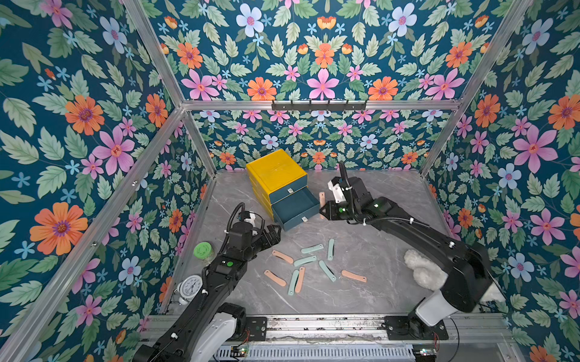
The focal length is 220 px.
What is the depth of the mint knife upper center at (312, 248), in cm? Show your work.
Real size ≈ 9.6 cm
Endpoints: (301, 251), (323, 246)
Size in pixels = √((323 − 301)² + (251 − 246)²) = 23 px
Depth = focal length × real size ÷ size in pixels = 220 × 9.6 ÷ 23 = 91.8 cm
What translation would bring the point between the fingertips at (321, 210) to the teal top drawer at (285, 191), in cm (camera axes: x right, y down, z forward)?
-14.1, -6.9, 7.0
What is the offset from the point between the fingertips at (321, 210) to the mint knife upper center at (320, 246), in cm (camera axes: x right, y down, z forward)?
0.4, 16.7, 12.3
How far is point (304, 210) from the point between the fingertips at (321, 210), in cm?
9.6
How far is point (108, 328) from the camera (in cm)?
62.9
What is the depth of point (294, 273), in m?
0.871
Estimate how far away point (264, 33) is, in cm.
75.2
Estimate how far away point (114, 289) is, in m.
0.646
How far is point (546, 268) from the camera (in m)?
0.640
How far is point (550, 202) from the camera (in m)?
0.624
